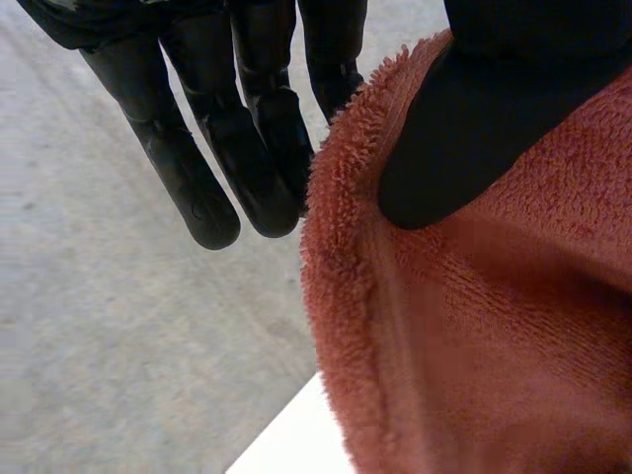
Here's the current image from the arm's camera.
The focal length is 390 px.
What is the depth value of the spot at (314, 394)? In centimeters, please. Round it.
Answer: 63 centimeters
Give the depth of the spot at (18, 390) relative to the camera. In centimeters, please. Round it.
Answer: 51 centimeters
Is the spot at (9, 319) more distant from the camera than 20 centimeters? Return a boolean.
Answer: true
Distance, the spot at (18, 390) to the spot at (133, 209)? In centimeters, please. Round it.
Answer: 29 centimeters
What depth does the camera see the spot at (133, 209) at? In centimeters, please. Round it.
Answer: 60 centimeters
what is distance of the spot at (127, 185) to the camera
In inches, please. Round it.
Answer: 24 inches
